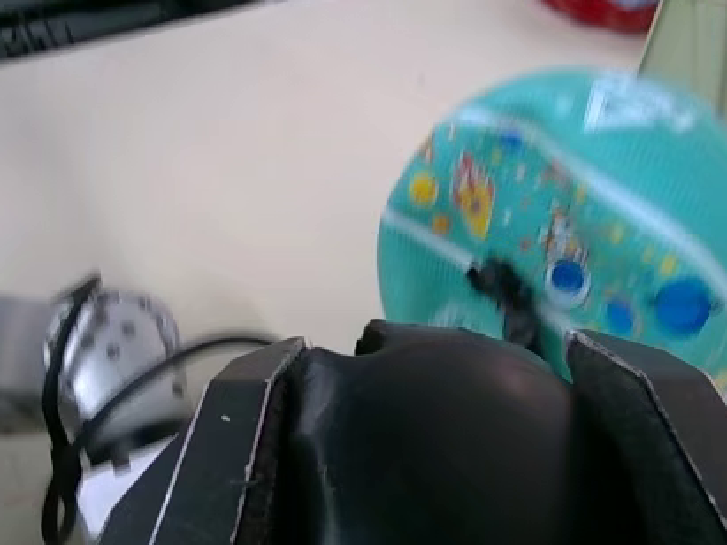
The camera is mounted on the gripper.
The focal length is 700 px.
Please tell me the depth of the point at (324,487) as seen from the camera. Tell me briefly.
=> Relative to the camera, the point at (324,487) sits at a depth of 2.7 in.
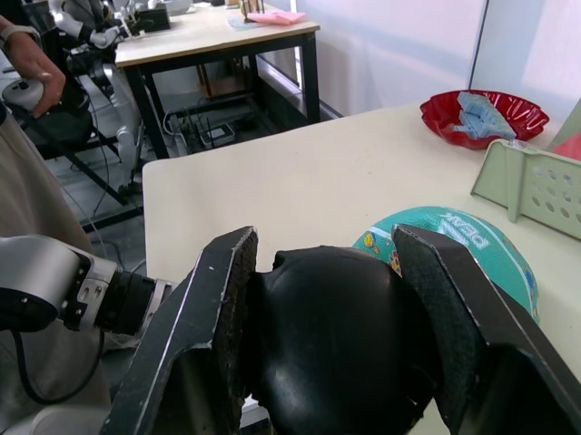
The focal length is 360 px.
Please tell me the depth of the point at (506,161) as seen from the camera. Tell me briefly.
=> Relative to the camera, the point at (506,161) sits at a depth of 18.9 in.
